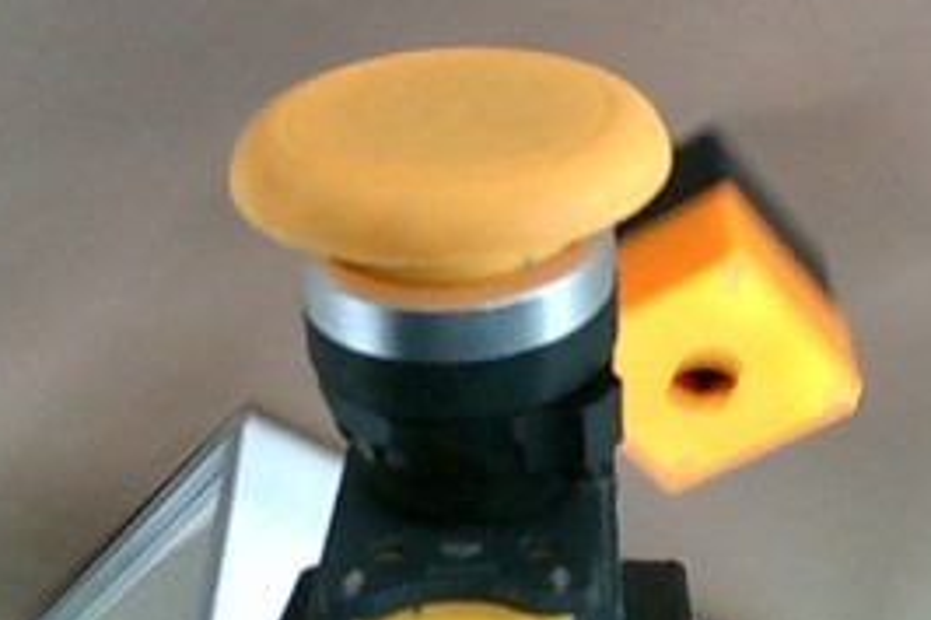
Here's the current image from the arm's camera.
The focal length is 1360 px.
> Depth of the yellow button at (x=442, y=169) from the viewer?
118 millimeters.
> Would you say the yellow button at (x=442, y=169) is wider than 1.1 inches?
Yes.
